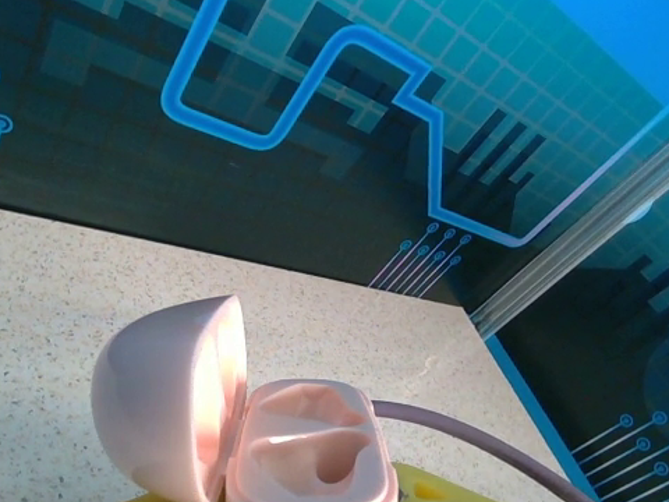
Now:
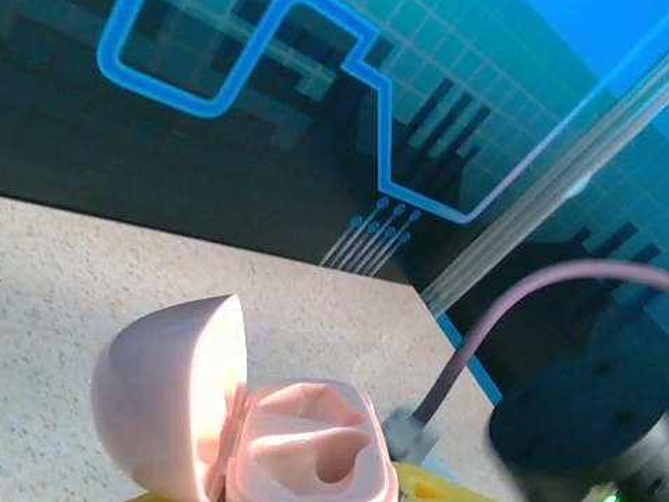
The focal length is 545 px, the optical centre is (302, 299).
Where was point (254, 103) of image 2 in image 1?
[306, 137]
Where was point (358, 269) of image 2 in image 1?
[407, 291]
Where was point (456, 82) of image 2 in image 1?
[509, 113]
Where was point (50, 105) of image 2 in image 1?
[118, 142]
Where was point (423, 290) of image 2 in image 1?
[472, 312]
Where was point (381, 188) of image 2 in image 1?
[431, 214]
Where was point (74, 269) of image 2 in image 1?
[134, 293]
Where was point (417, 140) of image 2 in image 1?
[468, 167]
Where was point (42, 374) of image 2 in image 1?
hidden
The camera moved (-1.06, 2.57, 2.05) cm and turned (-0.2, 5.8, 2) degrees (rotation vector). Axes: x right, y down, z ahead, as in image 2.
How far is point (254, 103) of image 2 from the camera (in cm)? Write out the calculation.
Match in image 1: (306, 137)
Lens distortion: small
Corrected for the turn = (306, 137) rotated by (0.2, -5.8, -2) degrees = (245, 135)
Disparity in y = 135 − 103 = 32 px
Pixels from centre = 135 − 299 = -164 px
Depth = (focal length × move down − pixels from centre × move ahead) ÷ disparity = (545 × 2.57 − (-164) × 2.05) ÷ 32 = (1400.65 − (-336.2)) ÷ 32 = 1736.85 ÷ 32 = 54.3 cm
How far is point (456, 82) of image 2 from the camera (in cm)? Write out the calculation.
Match in image 1: (509, 113)
Lens distortion: small
Corrected for the turn = (509, 113) rotated by (0.2, -5.8, -2) degrees = (442, 111)
Disparity in y = 111 − 82 = 29 px
Pixels from centre = 111 − 299 = -188 px
Depth = (focal length × move down − pixels from centre × move ahead) ÷ disparity = (545 × 2.57 − (-188) × 2.05) ÷ 29 = (1400.65 − (-385.4)) ÷ 29 = 1786.05 ÷ 29 = 61.6 cm
